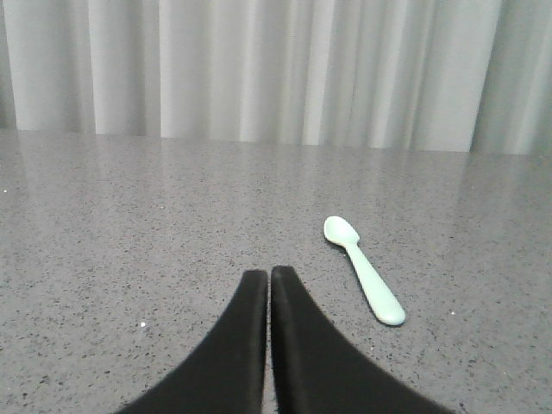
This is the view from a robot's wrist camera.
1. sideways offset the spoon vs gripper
Right: 7.7 cm.
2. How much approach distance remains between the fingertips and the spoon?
27.0 cm.
